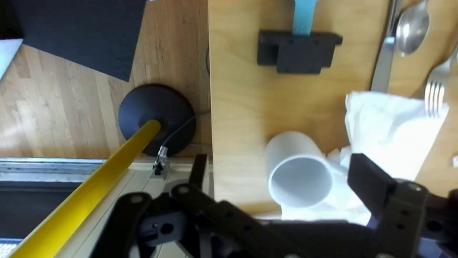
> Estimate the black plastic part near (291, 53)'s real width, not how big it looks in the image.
4.5 centimeters
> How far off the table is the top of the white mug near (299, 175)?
9.3 centimeters
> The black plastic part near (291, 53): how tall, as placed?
4.7 centimeters
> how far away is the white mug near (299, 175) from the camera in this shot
39.1 centimeters
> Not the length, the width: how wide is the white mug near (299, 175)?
8.0 centimeters
